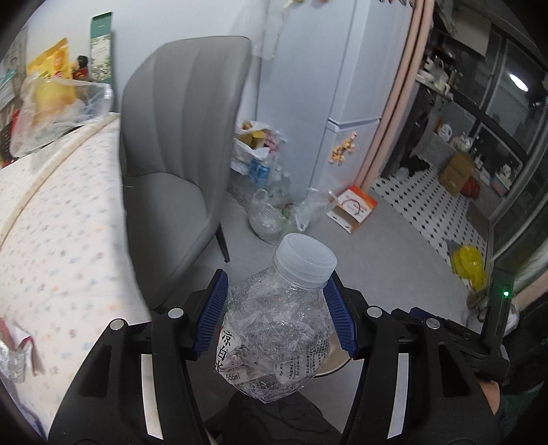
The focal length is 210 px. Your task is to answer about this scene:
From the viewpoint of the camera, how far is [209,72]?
1.393ft

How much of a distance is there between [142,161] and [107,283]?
64.5 cm

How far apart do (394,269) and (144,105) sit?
1383 millimetres

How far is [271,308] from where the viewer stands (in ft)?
0.348

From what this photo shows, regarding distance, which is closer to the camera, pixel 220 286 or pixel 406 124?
pixel 220 286

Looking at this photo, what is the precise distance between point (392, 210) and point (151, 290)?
1501 mm

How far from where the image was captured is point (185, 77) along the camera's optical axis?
47.6cm

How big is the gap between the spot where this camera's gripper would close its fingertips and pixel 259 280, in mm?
13

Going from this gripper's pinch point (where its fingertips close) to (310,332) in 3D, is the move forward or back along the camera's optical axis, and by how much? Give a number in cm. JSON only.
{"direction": "back", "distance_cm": 2.7}

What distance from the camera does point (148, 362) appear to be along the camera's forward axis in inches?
3.77

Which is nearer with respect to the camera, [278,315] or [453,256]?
[278,315]

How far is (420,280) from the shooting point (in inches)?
39.38

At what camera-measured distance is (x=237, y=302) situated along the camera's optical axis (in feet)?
0.376

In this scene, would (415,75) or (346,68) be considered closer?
(346,68)

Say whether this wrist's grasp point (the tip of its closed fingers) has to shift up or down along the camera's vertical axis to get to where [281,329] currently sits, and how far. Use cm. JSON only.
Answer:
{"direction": "down", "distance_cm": 2.4}

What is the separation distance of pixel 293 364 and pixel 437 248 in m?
1.596

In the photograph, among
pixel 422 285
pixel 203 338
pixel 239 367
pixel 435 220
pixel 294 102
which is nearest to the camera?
pixel 203 338

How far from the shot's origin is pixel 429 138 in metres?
1.901

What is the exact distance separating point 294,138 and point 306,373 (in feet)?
3.293

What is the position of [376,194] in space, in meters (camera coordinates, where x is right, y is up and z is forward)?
(0.766, 0.188, 1.441)

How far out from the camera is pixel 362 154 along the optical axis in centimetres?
108.6

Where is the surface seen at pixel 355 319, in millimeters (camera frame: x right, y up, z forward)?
(31, -39, 71)

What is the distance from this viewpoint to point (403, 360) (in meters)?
0.691

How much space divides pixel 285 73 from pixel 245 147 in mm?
405

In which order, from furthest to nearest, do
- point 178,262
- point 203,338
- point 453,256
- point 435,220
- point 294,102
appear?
point 435,220 → point 453,256 → point 294,102 → point 178,262 → point 203,338

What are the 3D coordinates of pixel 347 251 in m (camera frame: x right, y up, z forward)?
(0.400, -0.173, 1.082)

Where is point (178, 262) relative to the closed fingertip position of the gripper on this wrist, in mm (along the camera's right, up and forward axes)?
(-230, -69, 336)
